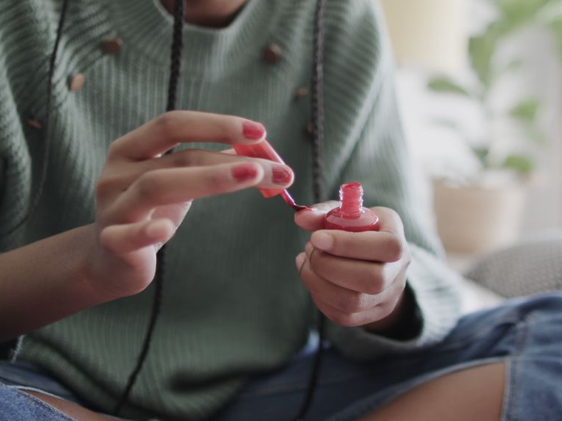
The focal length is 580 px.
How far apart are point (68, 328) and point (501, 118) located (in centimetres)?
200

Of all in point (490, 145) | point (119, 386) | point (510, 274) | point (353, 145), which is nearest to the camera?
point (119, 386)

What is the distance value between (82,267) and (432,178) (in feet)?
4.96

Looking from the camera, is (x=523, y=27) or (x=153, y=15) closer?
(x=153, y=15)

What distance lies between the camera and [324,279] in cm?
47

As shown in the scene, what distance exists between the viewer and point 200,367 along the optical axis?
0.68m

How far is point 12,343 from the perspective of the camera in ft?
1.79

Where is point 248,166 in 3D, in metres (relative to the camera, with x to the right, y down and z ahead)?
(-0.02, -0.03, 0.38)

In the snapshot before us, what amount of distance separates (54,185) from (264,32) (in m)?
0.32

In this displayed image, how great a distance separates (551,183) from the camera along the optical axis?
7.33 ft

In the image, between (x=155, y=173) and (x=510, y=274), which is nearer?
(x=155, y=173)

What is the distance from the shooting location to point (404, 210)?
717 mm

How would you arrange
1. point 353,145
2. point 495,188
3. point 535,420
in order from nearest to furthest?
point 535,420
point 353,145
point 495,188

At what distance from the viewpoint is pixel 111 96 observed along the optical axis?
0.69 metres

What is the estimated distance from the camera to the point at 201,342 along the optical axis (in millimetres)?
710

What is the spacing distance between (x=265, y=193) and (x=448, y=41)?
51.1 inches

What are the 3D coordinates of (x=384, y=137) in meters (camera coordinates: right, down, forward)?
(0.14, -0.10, 0.79)

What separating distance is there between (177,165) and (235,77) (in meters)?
0.34

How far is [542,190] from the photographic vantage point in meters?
2.38

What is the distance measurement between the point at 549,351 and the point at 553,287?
493 millimetres

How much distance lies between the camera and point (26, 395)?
44 centimetres

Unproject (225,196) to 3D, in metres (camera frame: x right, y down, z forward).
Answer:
(-0.07, -0.02, 0.75)
